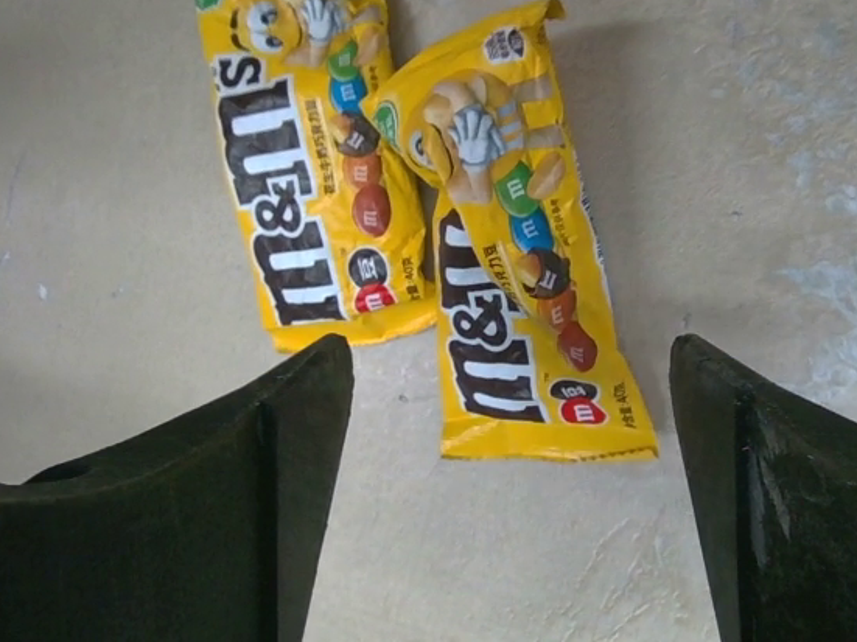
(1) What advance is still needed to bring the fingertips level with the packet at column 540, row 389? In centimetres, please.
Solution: 0.8 centimeters
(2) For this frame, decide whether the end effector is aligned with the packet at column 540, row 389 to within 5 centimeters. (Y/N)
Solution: Y
